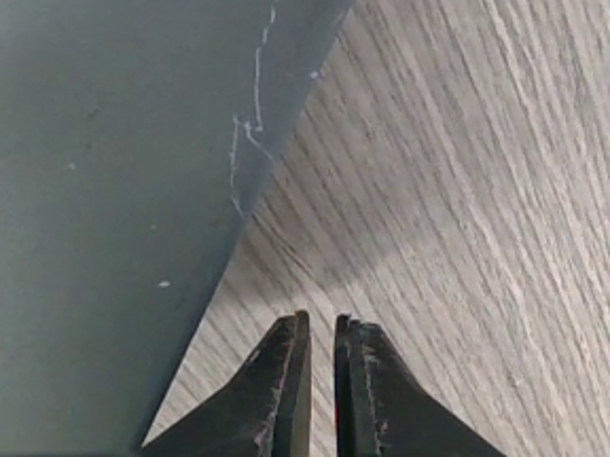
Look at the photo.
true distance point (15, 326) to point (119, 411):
2 centimetres
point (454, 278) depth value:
17 centimetres
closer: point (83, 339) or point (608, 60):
Point (83, 339)
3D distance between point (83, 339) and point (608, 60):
11 centimetres
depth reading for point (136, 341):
10 centimetres
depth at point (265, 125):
9 centimetres
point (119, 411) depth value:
11 centimetres
